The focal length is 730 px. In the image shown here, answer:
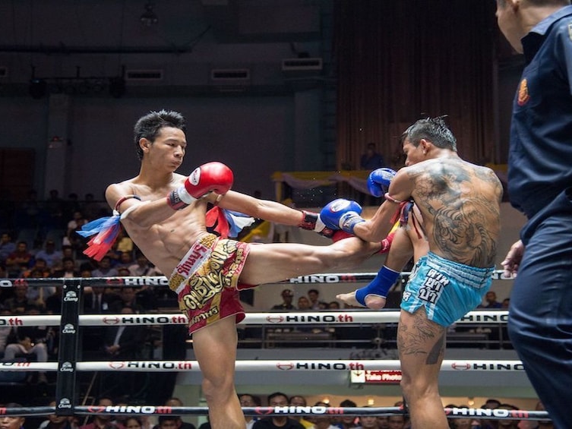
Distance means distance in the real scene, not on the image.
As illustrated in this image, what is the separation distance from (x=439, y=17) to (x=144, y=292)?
8502mm

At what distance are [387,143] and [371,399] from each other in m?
4.74

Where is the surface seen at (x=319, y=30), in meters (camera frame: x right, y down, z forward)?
(0.64, -3.50, 13.94)

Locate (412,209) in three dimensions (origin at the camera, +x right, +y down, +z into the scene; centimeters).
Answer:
(52, -2, 302)

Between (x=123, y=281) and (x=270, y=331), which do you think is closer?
(x=123, y=281)

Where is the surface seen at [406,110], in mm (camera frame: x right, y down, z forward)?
(2186, -1885, 13306)

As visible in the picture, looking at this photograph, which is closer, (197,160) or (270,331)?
(270,331)

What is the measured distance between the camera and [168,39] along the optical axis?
1452 centimetres

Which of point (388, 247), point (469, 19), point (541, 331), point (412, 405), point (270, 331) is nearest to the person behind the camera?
point (541, 331)

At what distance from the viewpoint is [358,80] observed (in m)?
13.6

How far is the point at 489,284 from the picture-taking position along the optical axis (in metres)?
2.77

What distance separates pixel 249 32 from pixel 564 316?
13186 mm

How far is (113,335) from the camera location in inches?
261

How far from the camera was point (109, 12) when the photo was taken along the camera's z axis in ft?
47.5

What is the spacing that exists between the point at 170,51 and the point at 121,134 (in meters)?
1.94

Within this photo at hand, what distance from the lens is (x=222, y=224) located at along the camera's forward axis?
10.8ft

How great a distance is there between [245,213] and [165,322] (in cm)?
65

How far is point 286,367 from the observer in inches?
130

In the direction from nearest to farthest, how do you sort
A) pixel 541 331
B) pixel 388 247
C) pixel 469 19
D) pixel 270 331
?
1. pixel 541 331
2. pixel 388 247
3. pixel 270 331
4. pixel 469 19

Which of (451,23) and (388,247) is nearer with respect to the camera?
(388,247)

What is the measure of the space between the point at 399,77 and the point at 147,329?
8.03 meters

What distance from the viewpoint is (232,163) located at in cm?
1447

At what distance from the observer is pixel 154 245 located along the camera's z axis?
3.03m
